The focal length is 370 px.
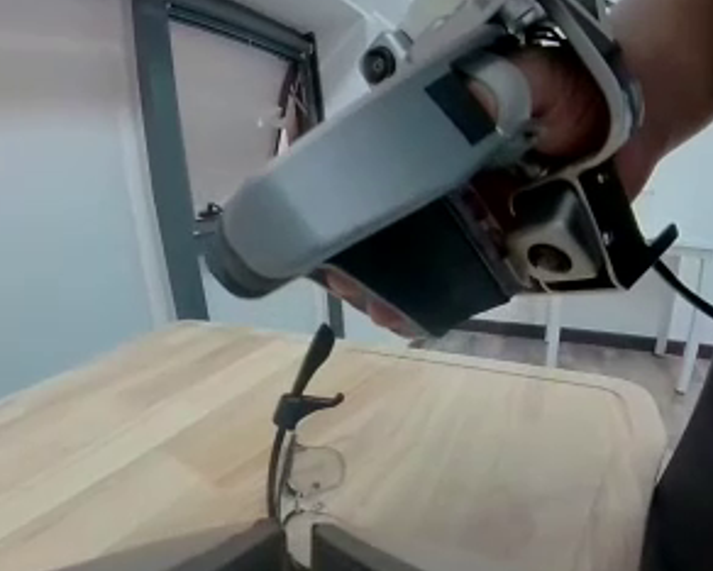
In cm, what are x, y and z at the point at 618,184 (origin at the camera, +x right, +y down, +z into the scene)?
(9.5, -3.9, 12.3)

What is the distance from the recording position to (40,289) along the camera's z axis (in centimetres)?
71.8

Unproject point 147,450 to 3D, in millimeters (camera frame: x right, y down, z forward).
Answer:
(-190, 150, 280)

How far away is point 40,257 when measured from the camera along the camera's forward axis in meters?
0.720

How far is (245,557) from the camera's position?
0.247 ft

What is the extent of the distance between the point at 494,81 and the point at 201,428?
1.146ft

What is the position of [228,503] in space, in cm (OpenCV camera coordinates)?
(-8.8, 15.5, 22.0)

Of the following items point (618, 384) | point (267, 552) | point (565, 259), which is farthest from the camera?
point (618, 384)

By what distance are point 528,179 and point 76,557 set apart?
0.330 meters

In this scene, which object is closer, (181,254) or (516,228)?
(516,228)

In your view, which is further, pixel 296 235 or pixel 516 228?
pixel 516 228

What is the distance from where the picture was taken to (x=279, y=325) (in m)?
1.603

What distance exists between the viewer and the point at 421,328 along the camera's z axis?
151 millimetres

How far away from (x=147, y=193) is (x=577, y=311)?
2528mm

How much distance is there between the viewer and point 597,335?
7.559 feet

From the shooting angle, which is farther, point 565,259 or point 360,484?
point 360,484

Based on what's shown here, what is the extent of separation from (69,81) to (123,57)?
0.205 meters

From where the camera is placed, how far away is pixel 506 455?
0.269 metres

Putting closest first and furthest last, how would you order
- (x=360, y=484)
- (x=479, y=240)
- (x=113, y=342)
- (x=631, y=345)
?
(x=479, y=240), (x=360, y=484), (x=113, y=342), (x=631, y=345)

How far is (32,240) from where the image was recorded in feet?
2.307

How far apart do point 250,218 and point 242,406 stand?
32.5 cm

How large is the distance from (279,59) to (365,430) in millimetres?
1825

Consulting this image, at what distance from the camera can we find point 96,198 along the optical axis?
2.824 ft
